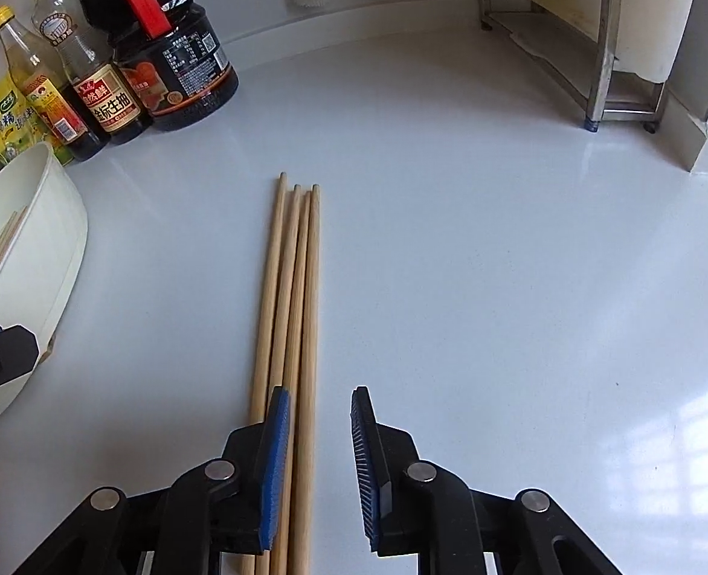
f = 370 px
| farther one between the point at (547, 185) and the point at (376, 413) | point at (547, 185) |
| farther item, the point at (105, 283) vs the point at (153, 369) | point at (105, 283) |
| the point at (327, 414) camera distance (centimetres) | 16 |
